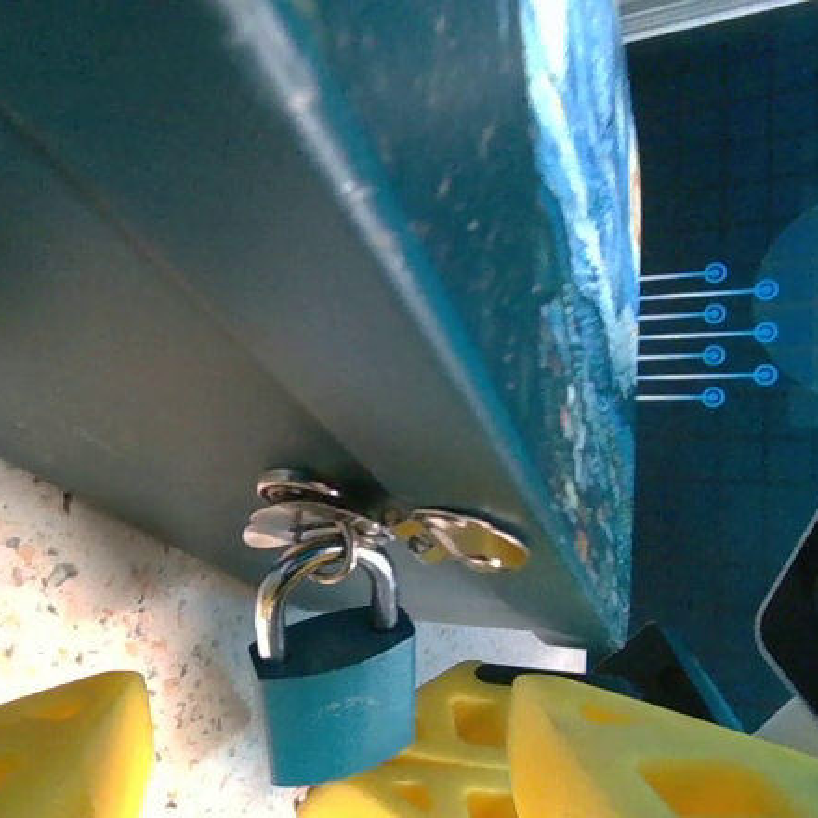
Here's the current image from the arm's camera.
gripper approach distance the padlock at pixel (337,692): 0.7 cm
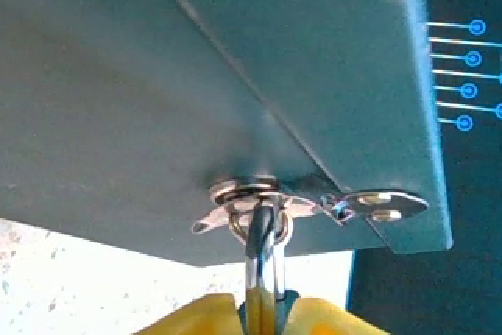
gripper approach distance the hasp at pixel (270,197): 1.1 cm
